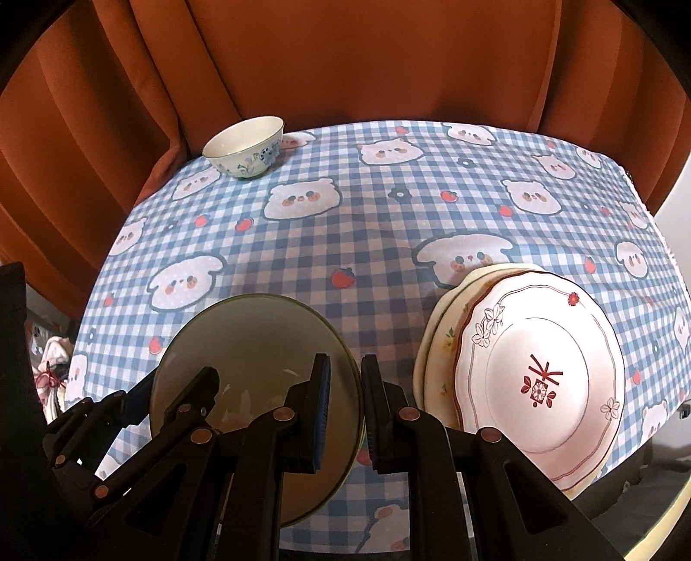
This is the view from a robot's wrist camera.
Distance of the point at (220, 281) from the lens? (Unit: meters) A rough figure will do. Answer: 0.27 meters
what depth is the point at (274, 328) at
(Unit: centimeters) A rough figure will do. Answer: 15 centimeters
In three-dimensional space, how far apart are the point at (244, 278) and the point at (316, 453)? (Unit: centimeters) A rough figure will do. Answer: 23 centimeters
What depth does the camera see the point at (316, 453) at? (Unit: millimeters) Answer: 68 millimeters
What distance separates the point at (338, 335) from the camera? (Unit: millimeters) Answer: 129 millimeters
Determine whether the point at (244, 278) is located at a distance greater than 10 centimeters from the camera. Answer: Yep
